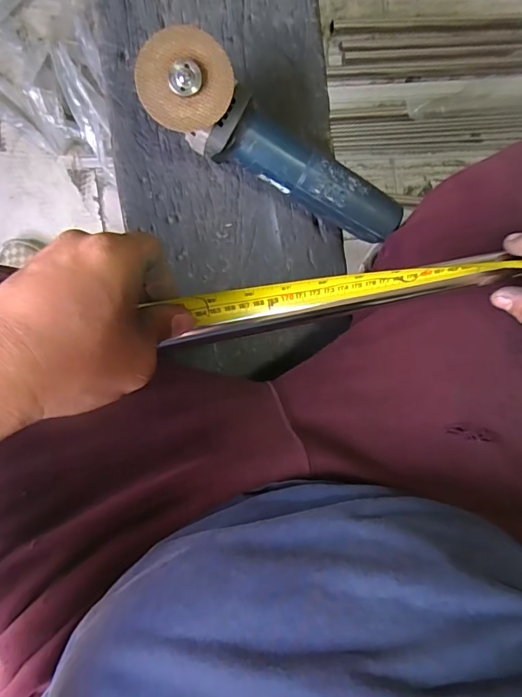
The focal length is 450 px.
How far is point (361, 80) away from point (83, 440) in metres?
0.90

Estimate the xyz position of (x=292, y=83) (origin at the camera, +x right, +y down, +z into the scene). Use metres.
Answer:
(0.035, -0.296, 0.506)

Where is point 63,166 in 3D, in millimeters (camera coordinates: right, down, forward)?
(-374, -345, 851)

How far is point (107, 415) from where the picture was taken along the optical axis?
0.35 metres

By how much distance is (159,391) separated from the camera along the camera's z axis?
1.338 feet

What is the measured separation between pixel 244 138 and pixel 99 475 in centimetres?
34.3

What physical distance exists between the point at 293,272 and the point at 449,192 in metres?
0.18

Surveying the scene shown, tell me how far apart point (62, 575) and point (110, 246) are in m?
0.23

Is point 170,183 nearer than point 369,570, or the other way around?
point 369,570

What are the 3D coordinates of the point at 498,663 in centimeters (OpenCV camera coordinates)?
(11.7, 15.6, 22.4)

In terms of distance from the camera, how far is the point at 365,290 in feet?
1.04

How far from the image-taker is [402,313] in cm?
38.7

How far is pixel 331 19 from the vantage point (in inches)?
34.24

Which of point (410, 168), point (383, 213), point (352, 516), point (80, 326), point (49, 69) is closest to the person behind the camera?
point (80, 326)

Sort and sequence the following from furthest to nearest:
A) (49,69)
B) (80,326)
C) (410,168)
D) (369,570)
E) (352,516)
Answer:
(410,168) → (49,69) → (352,516) → (369,570) → (80,326)

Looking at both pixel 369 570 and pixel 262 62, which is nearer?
pixel 369 570

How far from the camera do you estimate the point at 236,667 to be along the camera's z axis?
0.708ft

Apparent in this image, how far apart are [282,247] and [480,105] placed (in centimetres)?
67.9

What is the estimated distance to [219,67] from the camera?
41.1 cm

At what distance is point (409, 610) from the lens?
23.4 centimetres

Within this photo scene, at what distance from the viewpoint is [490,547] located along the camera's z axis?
279mm

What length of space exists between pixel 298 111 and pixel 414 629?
0.50 m

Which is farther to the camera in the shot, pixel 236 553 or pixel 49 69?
pixel 49 69
